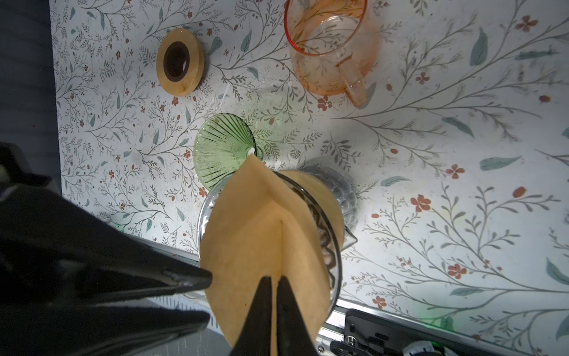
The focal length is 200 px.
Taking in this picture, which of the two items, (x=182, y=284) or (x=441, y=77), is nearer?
(x=182, y=284)

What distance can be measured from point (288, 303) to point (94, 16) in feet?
2.250

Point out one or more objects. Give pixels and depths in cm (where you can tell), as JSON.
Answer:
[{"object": "pink glass jug", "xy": [329, 52]}, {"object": "dripper", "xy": [337, 246], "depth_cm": 11.9}, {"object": "green glass cone", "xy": [221, 150]}, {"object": "wooden ring", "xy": [180, 60]}]

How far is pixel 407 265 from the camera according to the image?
0.796 feet

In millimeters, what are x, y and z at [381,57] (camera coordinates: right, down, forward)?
(128, -131, 239)

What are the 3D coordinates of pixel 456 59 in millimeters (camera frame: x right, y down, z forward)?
(194, -113, 212)

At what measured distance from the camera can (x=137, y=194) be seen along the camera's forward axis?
44.1 centimetres

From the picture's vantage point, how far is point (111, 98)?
454mm

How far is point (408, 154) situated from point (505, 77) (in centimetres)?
10.5

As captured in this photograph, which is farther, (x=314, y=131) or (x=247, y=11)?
(x=247, y=11)

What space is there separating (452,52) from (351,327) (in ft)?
1.079

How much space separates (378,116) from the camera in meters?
0.244

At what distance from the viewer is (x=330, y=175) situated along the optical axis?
0.884 feet

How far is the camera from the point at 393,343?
0.805ft

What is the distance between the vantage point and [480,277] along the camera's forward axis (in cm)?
21.6

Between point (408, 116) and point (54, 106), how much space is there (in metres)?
0.864

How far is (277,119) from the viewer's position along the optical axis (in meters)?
0.298

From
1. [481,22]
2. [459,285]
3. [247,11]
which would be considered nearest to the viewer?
[481,22]
